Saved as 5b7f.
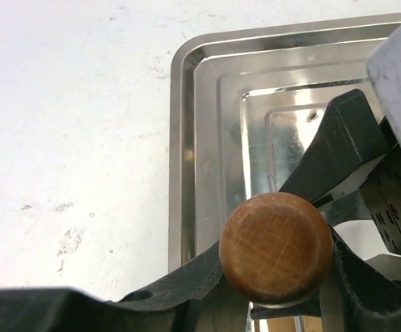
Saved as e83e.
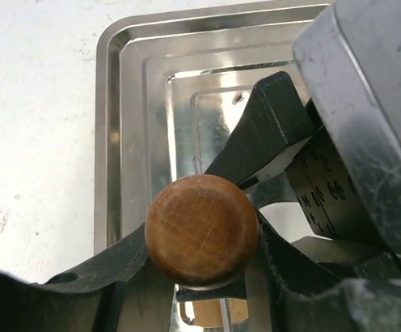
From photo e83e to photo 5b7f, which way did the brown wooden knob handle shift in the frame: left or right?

right

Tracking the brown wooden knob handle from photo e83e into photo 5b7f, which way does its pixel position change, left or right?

right

